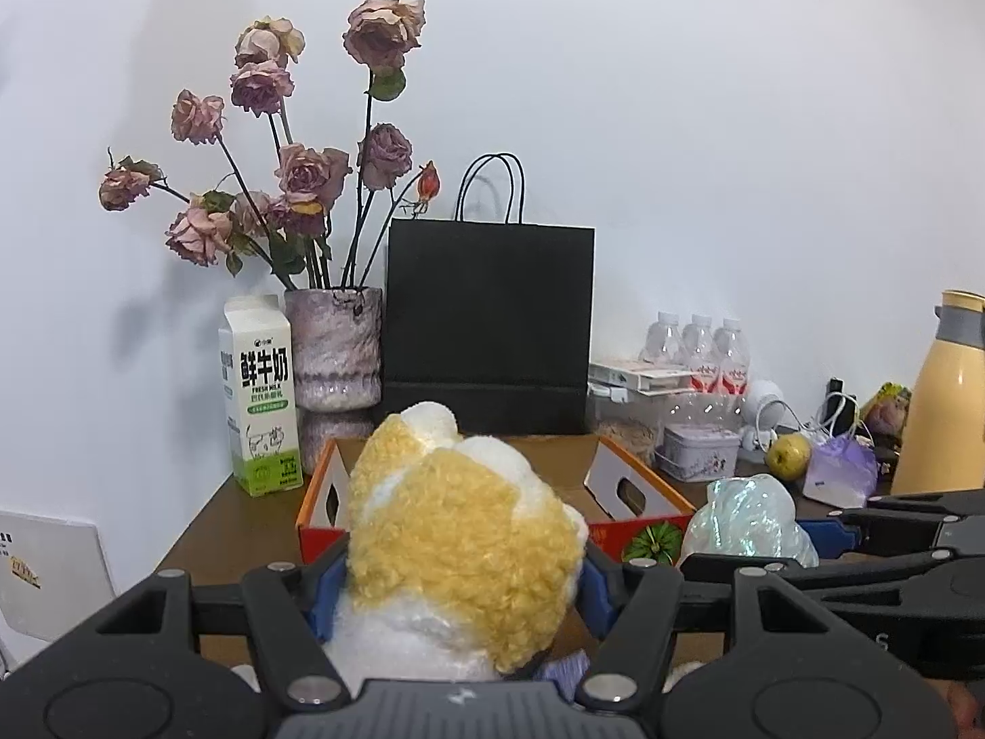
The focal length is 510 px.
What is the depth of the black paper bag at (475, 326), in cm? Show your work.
Real span ≈ 25.1 cm
Opposite edges: (384, 321), (589, 334)
Apparent span = √((589 − 384)² + (334 − 321)²) = 205 px
Depth = focal length × real span / apparent span = 510 × 25.1 / 205 = 62.4 cm
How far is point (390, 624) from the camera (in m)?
0.103
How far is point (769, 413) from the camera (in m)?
0.717
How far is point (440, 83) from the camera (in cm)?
61.9
